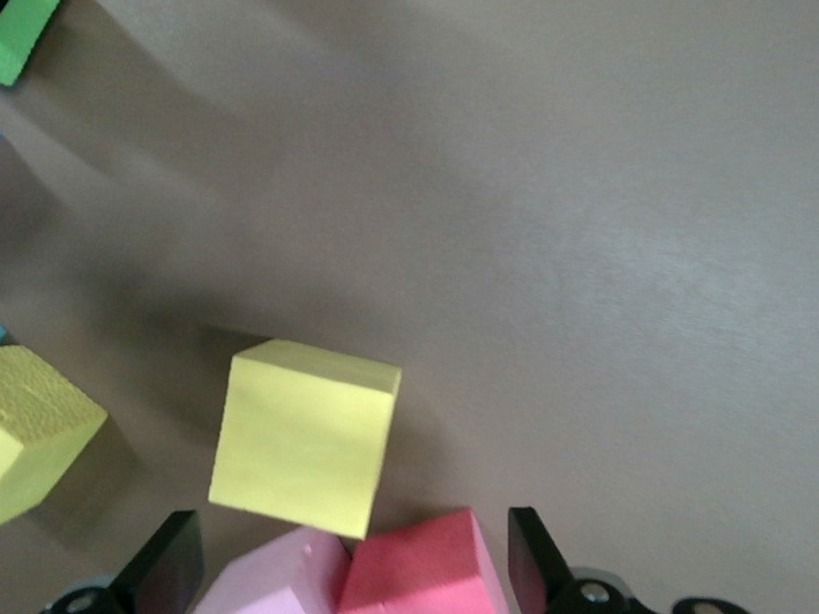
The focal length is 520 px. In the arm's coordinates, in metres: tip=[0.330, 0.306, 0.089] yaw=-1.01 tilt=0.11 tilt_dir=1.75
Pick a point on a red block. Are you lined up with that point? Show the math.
Red block: at (428, 580)
Going straight down, the gripper lands at: (370, 476)
Error right in the image ≈ 0.022 m
Error up in the image ≈ -0.047 m
Image right, in the arm's axes = (cos(yaw), sin(yaw)) = (cos(-1.01), sin(-1.01)) = (0.532, -0.847)
Image up, in the arm's axes = (-sin(yaw), cos(yaw)) = (0.847, 0.532)
Move = error right × image right + error up × image up = 0.022 × (0.532, -0.847) + (-0.047) × (0.847, 0.532) = (-0.028, -0.044) m
Goal = tip + move = (0.330, 0.306) + (-0.028, -0.044) = (0.302, 0.262) m
Length of the move = √((-0.028)² + (-0.044)²) = 0.052 m
Lined up (within 0.02 m)? 0.052 ≥ 0.02, so no
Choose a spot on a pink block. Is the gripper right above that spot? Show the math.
Pink block: at (273, 594)
Going straight down, the gripper lands at: (370, 476)
Error right in the image ≈ -0.040 m
Error up in the image ≈ -0.050 m
Image right, in the arm's axes = (cos(yaw), sin(yaw)) = (cos(-1.01), sin(-1.01)) = (0.532, -0.847)
Image up, in the arm's axes = (-sin(yaw), cos(yaw)) = (0.847, 0.532)
Move = error right × image right + error up × image up = -0.040 × (0.532, -0.847) + (-0.050) × (0.847, 0.532) = (-0.064, 0.007) m
Goal = tip + move = (0.330, 0.306) + (-0.064, 0.007) = (0.266, 0.313) m
Length of the move = √((-0.064)² + 0.007²) = 0.064 m
Lined up (within 0.02 m)? 0.064 ≥ 0.02, so no
